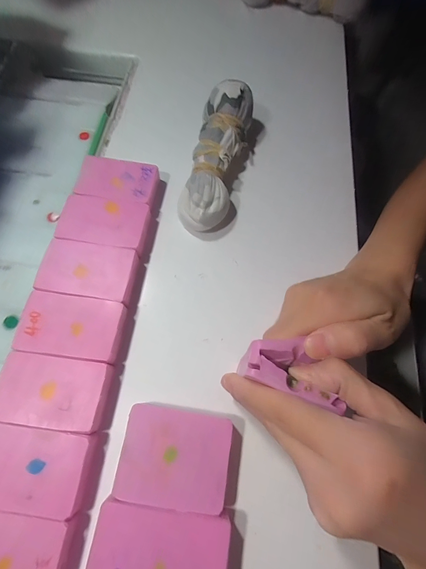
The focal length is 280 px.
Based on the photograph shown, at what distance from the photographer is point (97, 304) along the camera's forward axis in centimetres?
21.2

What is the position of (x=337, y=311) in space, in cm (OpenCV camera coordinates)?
(7.0, 1.5, 16.0)

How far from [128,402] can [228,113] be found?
0.859ft

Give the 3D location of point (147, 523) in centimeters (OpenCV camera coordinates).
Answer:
(-3.8, 13.9, 16.5)

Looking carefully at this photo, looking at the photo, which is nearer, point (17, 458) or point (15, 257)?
point (17, 458)

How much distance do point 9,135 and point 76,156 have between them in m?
0.072

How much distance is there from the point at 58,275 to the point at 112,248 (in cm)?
4.5

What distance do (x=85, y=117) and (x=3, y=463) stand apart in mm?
306

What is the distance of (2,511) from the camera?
16.4 centimetres

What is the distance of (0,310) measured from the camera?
0.715ft

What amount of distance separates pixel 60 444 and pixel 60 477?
0.018 meters

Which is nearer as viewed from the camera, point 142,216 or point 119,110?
point 142,216

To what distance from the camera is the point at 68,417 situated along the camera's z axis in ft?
0.606

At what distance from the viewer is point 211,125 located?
10.39 inches

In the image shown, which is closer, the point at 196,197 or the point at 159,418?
the point at 159,418

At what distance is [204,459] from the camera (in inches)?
7.03

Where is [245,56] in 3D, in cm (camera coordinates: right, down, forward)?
(5.5, -38.8, 48.2)

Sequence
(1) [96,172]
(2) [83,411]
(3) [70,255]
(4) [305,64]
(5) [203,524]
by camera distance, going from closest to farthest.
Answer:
(5) [203,524] < (2) [83,411] < (3) [70,255] < (1) [96,172] < (4) [305,64]

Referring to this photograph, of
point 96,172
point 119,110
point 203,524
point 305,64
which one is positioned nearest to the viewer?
point 203,524

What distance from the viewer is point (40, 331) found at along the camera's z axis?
20.3 cm

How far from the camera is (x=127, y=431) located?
0.182 meters

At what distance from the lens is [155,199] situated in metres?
0.257

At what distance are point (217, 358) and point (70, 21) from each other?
65.3cm
